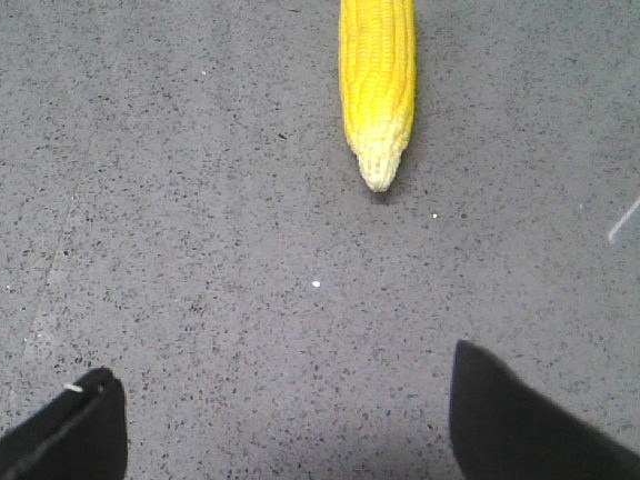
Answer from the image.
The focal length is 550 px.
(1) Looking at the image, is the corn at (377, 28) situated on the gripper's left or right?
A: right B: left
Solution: A
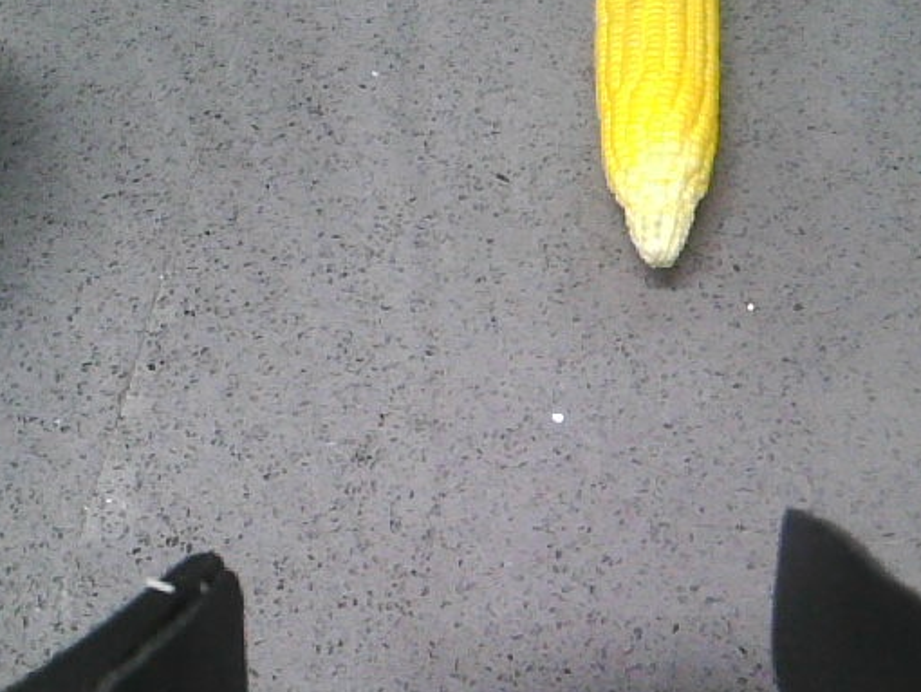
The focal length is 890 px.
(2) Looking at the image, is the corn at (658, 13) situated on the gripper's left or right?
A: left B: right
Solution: B
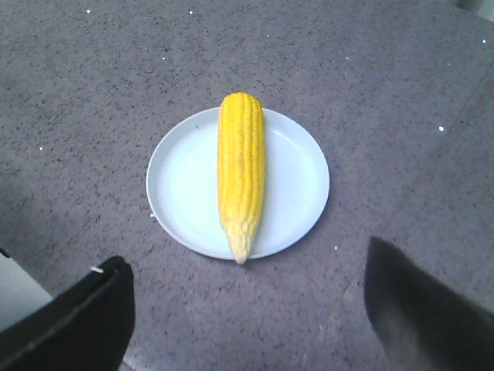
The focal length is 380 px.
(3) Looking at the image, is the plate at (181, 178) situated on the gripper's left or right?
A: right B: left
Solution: B
